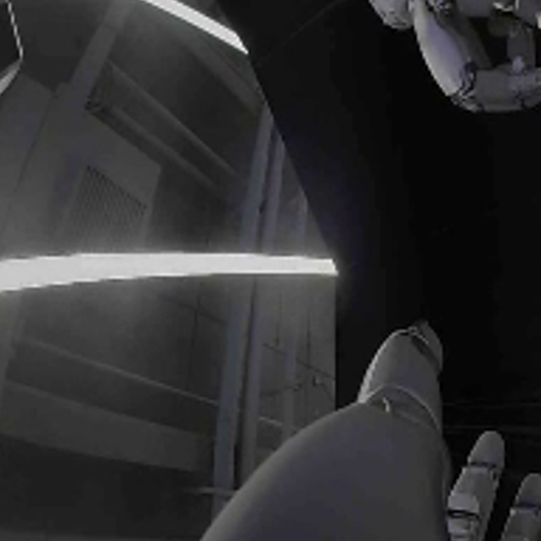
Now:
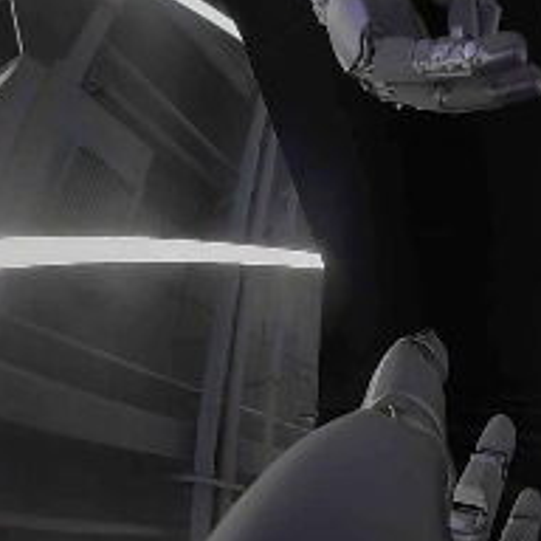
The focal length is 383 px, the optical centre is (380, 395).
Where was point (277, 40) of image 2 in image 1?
[278, 47]
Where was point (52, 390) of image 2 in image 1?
[67, 409]
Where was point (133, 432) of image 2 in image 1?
[150, 447]
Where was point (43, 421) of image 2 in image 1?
[60, 440]
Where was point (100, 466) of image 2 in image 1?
[118, 482]
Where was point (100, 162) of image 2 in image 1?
[107, 180]
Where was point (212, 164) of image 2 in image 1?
[220, 177]
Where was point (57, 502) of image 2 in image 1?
[76, 521]
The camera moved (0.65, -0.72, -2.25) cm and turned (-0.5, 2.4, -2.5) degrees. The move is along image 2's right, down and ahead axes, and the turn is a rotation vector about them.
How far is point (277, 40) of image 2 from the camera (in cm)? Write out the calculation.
Match in image 1: (278, 47)
Lens distortion: too large to triangulate
Depth: about 124.8 cm
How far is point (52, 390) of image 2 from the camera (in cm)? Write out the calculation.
Match in image 1: (67, 409)
Lens distortion: too large to triangulate
Depth: about 156.2 cm
